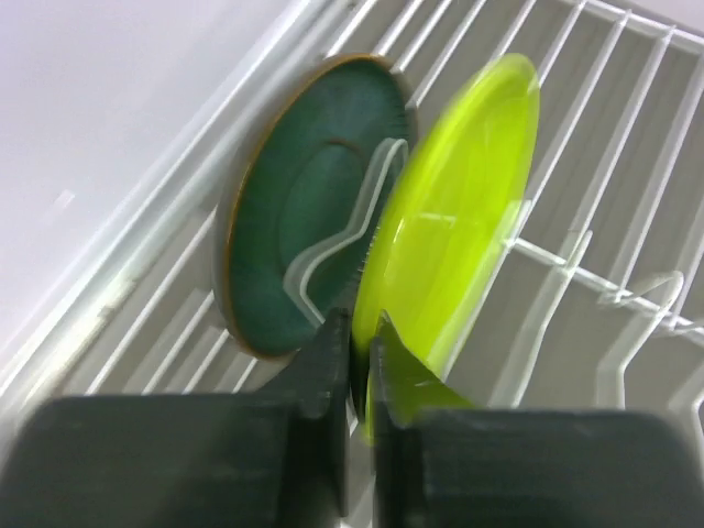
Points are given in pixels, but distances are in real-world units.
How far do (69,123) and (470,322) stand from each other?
0.25 meters

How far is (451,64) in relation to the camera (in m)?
0.30

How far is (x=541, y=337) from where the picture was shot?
0.24 m

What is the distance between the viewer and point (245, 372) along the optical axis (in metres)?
0.24

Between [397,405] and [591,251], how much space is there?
231mm

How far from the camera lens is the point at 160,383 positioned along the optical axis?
237mm

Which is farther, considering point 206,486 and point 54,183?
point 54,183

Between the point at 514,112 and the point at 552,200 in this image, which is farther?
the point at 552,200

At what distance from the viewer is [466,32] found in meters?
0.31

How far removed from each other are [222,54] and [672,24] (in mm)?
324

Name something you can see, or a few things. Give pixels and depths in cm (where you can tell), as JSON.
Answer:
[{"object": "lime-green plate", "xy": [462, 219], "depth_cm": 20.3}, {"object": "dark green plate", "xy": [298, 231]}]

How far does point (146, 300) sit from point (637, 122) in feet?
1.09

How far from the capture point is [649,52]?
0.30 m

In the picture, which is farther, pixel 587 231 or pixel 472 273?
pixel 587 231

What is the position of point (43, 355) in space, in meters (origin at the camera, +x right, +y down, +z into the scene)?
(-0.182, 0.053, 0.246)

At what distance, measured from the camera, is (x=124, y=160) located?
0.28 metres

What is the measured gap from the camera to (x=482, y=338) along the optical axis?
24.2 cm

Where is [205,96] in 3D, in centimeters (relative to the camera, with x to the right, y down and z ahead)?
(-11.1, -12.3, 31.1)
